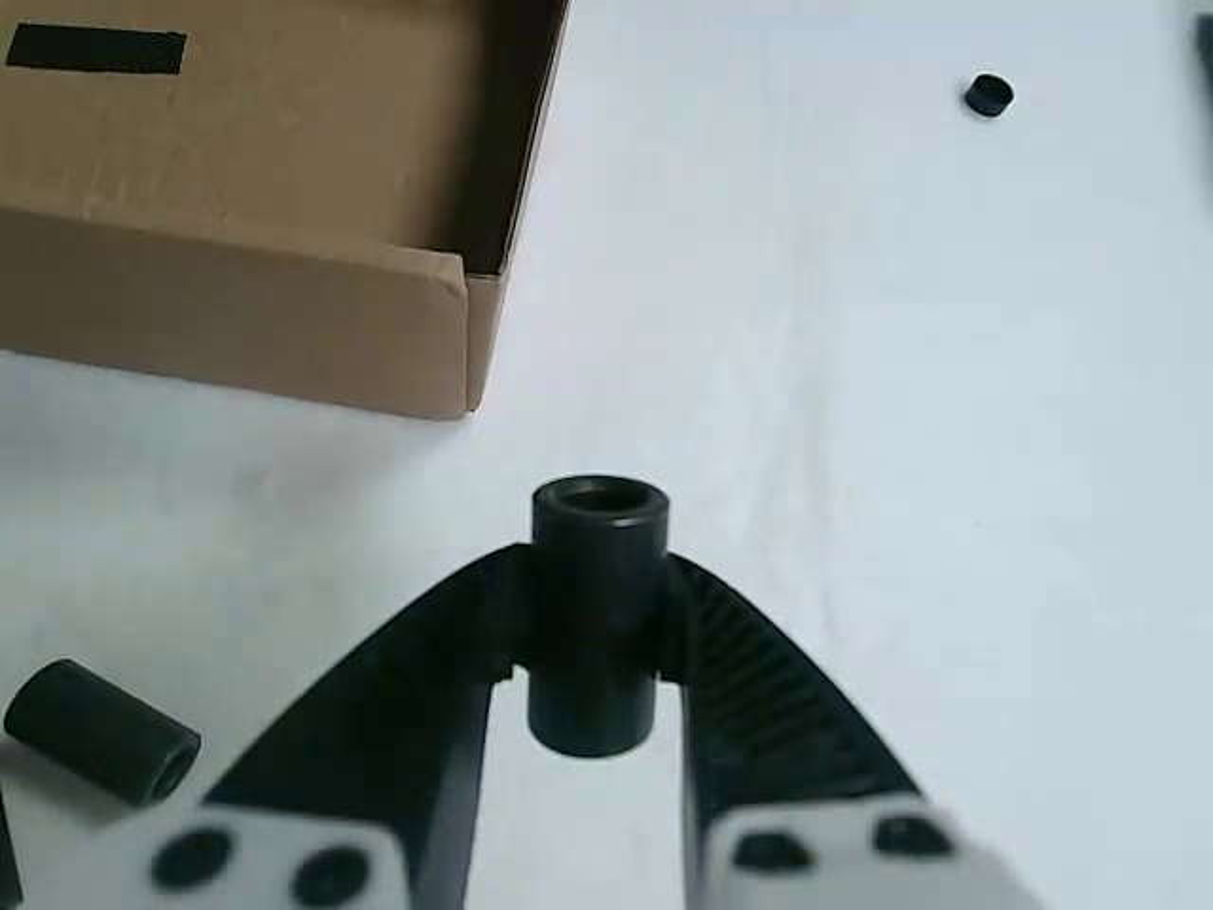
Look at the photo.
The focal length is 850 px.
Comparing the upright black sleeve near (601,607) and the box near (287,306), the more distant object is the box.
